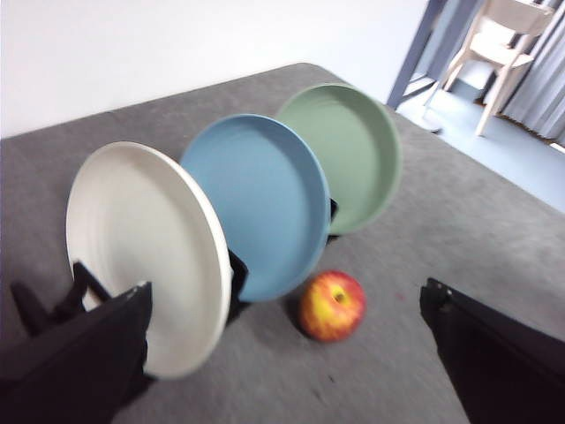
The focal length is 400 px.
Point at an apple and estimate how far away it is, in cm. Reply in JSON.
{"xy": [333, 306], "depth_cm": 42.9}
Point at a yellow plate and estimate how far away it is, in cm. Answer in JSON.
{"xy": [133, 239], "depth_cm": 38.3}
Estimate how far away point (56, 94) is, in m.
0.586
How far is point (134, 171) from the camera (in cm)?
35.5
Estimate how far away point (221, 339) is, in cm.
43.9
